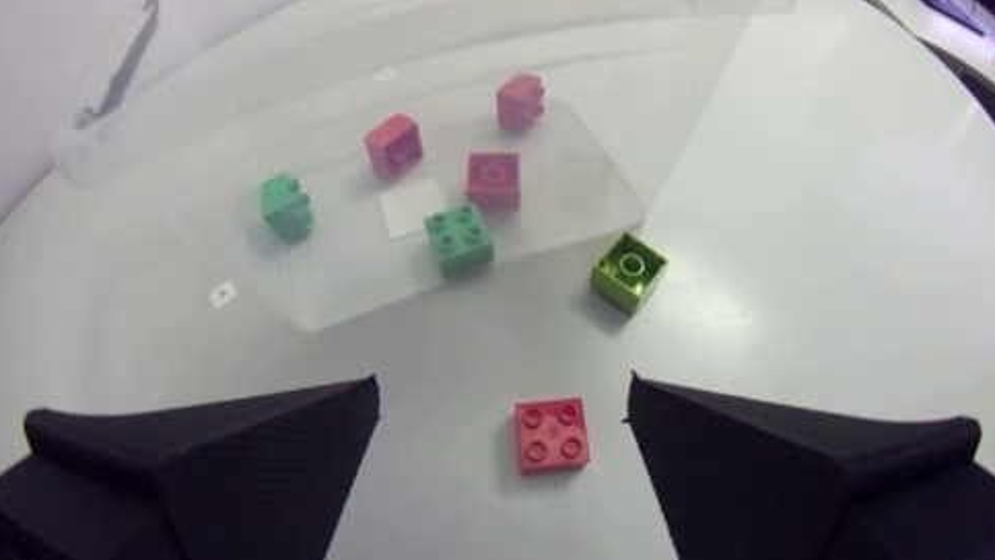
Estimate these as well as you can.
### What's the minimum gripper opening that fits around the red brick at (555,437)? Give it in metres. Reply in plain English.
The red brick at (555,437) measures 0.032 metres across.

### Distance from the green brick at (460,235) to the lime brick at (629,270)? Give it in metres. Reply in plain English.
As the crow flies, the lime brick at (629,270) to the green brick at (460,235) is 0.097 metres.

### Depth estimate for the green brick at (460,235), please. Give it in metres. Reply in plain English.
The camera is separated from the green brick at (460,235) by 0.231 metres.

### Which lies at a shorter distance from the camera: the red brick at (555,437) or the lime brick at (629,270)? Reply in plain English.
Checking the red brick at (555,437) against the lime brick at (629,270), the one with less depth is the red brick.

